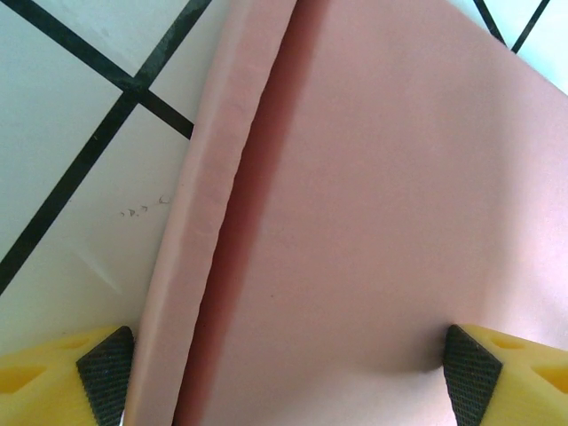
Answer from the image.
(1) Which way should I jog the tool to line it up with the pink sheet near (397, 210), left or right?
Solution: Right
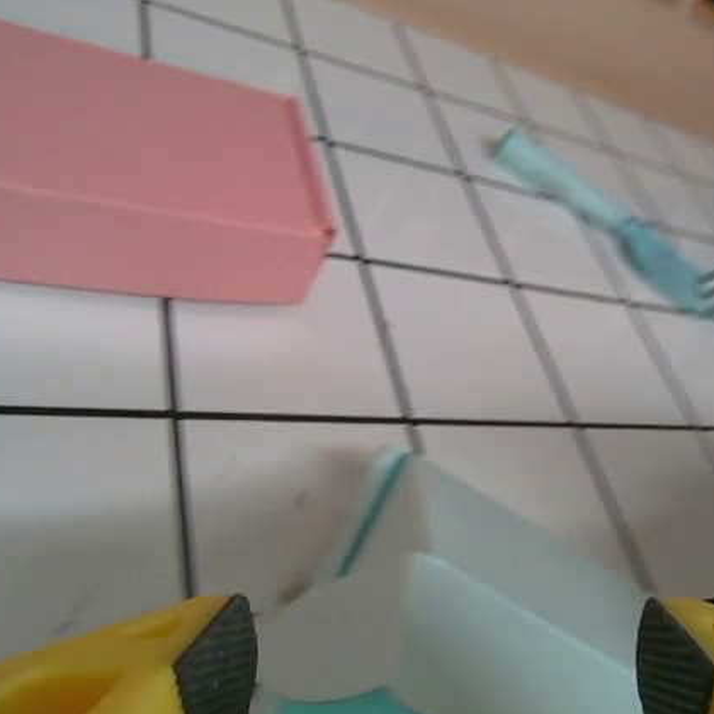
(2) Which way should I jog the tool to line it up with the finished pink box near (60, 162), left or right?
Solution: Left
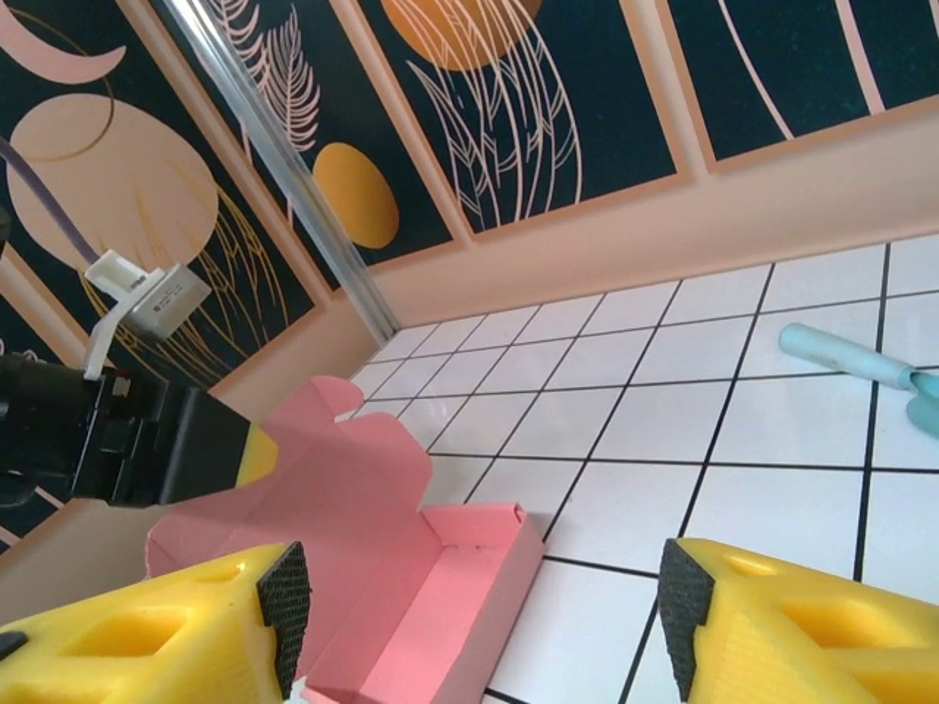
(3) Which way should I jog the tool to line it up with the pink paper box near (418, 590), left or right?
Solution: Left
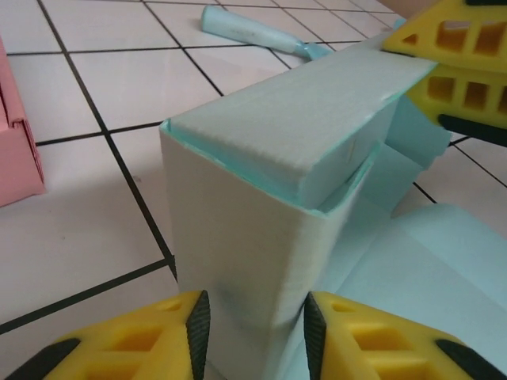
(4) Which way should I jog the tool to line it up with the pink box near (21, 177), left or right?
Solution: Left
